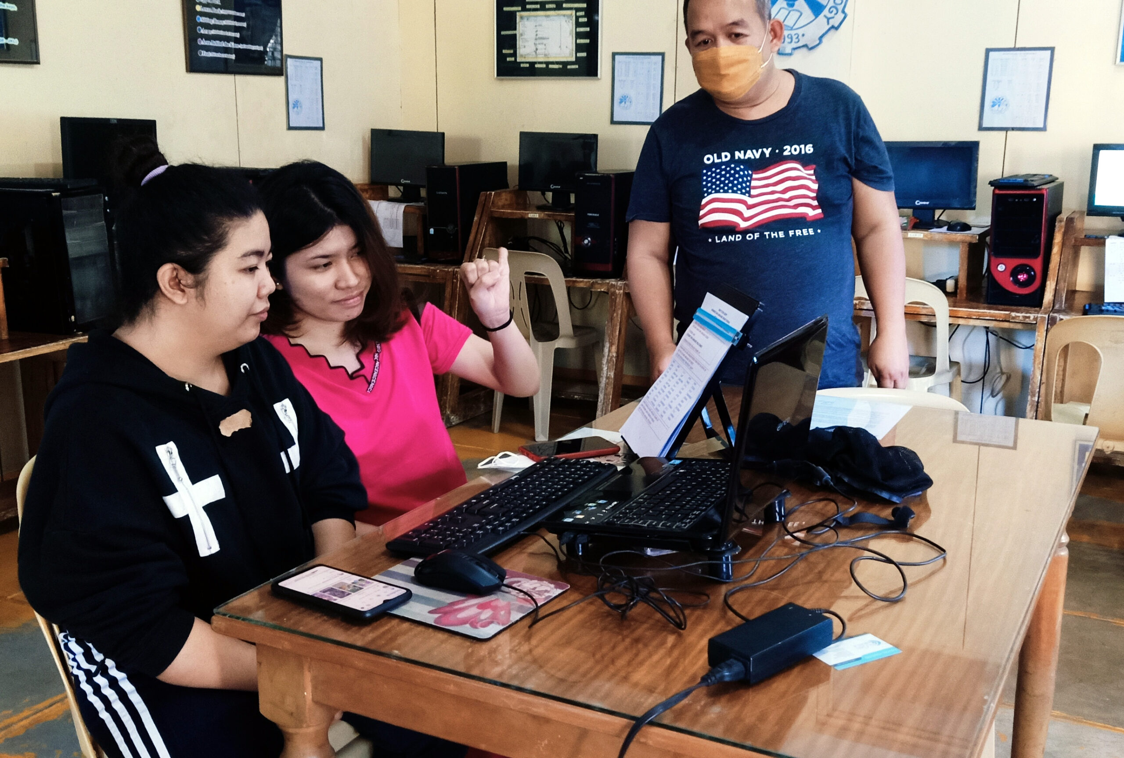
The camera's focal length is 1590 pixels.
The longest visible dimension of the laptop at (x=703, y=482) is 0.45 metres.
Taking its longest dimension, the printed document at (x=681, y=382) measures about 0.27 metres.
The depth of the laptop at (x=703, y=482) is 2.29 metres.
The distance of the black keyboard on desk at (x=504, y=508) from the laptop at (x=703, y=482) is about 0.29 metres.
